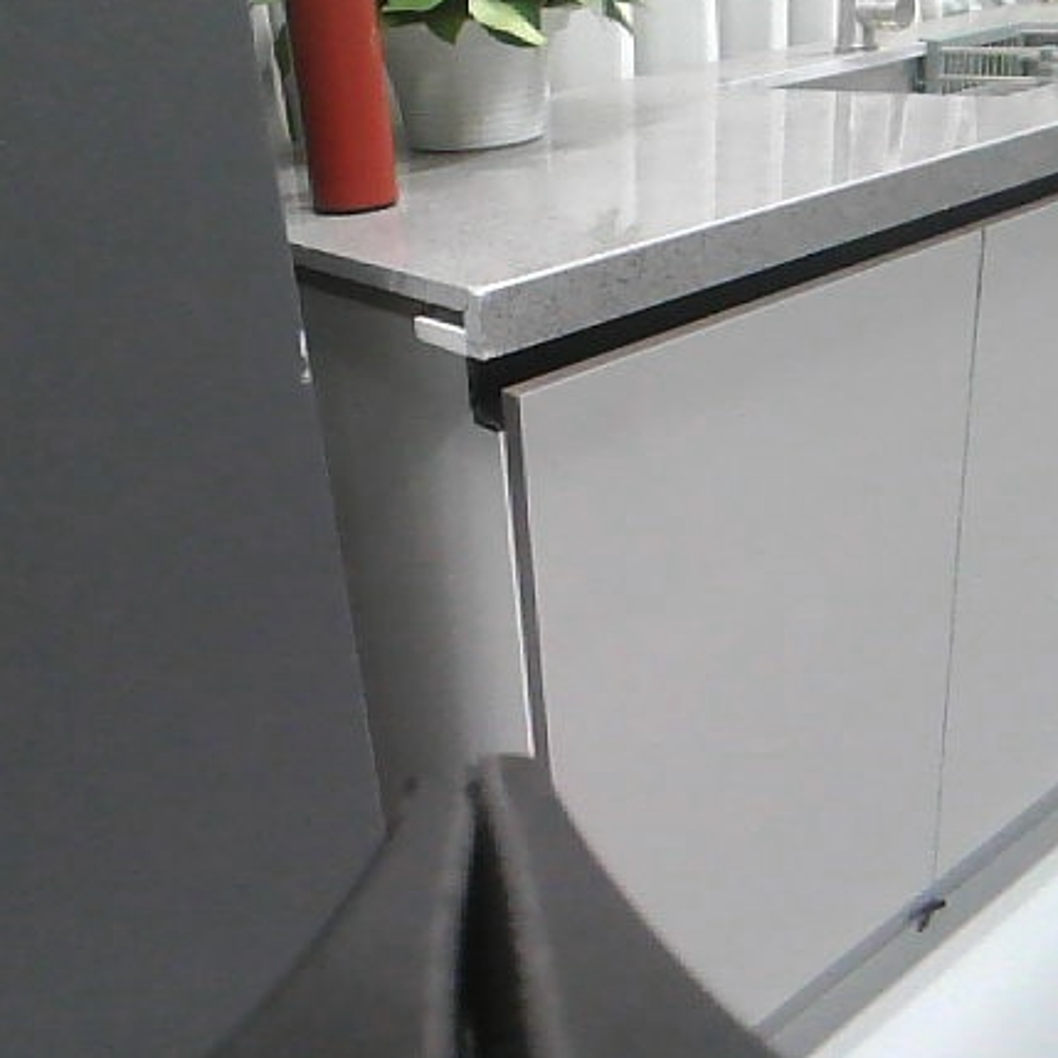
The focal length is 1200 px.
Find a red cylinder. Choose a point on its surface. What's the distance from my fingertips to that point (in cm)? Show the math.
Where the fingertips would meet: pixel (485, 837), depth ≈ 11.7 cm
Red cylinder: pixel (334, 70), depth ≈ 85.0 cm
Ahead = object depth - fingertip depth = 85.0 - 11.7 = 73.3 cm
Right of the fingertips ≈ -10.2 cm
Down from the fingertips ≈ -33.9 cm
Distance = √(ahead² + right² + down²) = √(73.3² + (-10.2)² + (-33.9)²) = 81.4 cm
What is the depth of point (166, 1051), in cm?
61.6
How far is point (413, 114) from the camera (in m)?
1.118
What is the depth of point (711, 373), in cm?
80.9
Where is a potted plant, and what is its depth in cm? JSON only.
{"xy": [469, 18], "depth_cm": 103.5}
